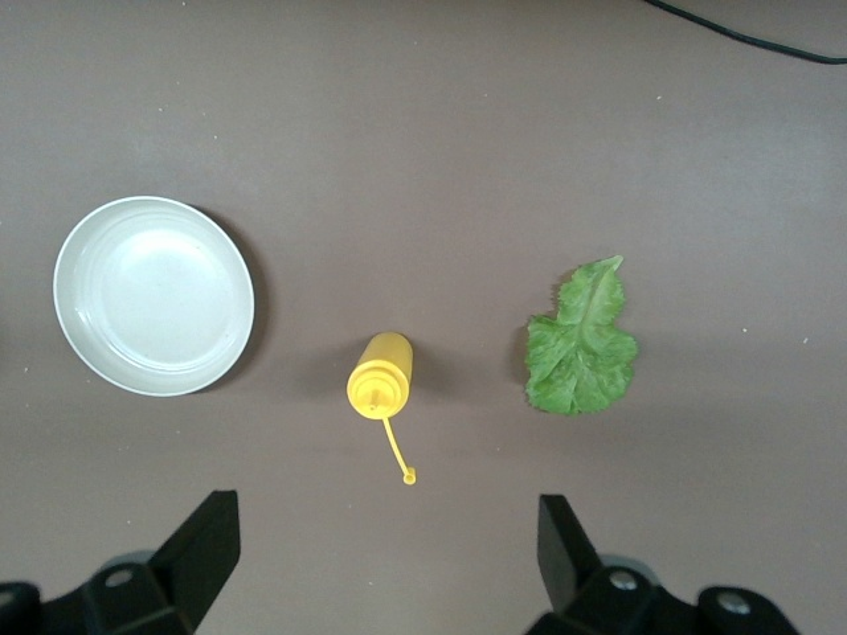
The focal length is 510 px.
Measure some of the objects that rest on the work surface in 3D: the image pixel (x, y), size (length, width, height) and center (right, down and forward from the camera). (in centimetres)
- yellow squeeze bottle: [379, 386], [9.3, 4.5, 15.6], [-3.0, 6.6, 45.9] cm
- green lettuce leaf: [577, 360], [15.4, 10.6, 2.9], [15.5, 2.3, 51.3] cm
- white plate: [151, 294], [19.4, 19.2, 2.2], [-26.9, -1.9, 51.8] cm

